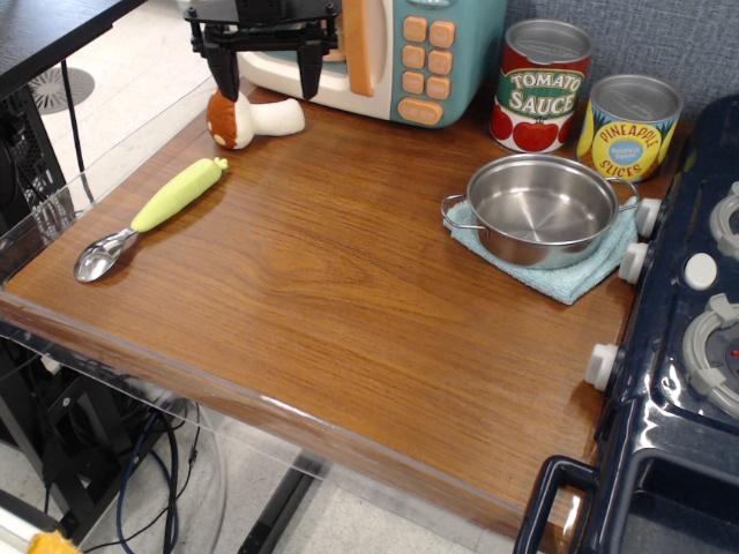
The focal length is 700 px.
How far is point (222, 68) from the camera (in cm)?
48.9
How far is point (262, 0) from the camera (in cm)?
44.9
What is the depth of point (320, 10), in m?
0.471
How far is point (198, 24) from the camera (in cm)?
47.3
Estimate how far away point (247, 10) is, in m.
0.455
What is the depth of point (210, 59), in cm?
48.2
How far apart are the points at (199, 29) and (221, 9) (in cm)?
2.0
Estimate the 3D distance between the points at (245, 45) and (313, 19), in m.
0.053
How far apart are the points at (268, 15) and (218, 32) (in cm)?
4.1
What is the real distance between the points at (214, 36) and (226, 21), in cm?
1.8
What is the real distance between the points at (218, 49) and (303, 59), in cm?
5.7
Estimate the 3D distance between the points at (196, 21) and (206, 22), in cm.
0.6
